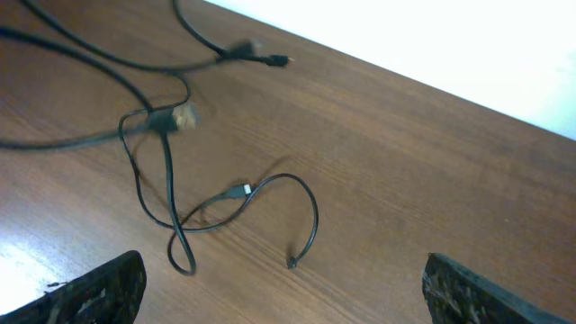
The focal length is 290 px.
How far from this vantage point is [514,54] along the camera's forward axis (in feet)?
1.348

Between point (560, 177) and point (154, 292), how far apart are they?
653 mm

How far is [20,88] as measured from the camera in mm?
587

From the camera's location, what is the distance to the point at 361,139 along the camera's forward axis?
1.649ft

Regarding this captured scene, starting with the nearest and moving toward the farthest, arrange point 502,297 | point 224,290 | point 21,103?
point 502,297
point 224,290
point 21,103

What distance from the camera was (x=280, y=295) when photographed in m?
0.417

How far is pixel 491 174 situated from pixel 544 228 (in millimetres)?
102

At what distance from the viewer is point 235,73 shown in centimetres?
57.1

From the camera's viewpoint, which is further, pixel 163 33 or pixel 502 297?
pixel 163 33

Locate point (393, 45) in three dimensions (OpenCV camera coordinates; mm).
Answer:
(187, -199, 501)

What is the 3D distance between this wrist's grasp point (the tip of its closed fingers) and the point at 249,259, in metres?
0.365

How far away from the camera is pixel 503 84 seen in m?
0.460

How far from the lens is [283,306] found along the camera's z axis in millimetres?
411

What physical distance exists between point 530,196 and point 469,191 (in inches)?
3.63

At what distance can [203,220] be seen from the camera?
0.464m

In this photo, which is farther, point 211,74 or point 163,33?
point 163,33

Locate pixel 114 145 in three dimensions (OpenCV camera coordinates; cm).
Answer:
(-30.8, -2.9, 52.5)

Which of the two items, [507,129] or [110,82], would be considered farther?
[110,82]

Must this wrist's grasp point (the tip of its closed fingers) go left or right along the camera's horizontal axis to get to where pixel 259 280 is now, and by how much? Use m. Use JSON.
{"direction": "left", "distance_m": 0.037}

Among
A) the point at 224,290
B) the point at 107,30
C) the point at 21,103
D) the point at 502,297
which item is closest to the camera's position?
the point at 502,297

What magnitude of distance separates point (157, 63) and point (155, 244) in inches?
14.20

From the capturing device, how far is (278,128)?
20.45 inches

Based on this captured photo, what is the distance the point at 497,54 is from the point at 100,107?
682mm

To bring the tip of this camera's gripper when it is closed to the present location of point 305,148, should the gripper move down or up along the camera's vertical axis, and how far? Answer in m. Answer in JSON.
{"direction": "up", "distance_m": 0.057}

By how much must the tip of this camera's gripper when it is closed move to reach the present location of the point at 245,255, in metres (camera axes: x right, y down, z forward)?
(-0.060, 0.107, 0.345)

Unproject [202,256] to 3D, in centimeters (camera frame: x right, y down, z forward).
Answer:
(-12.7, 14.6, 44.3)

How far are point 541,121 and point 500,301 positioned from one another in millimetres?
576
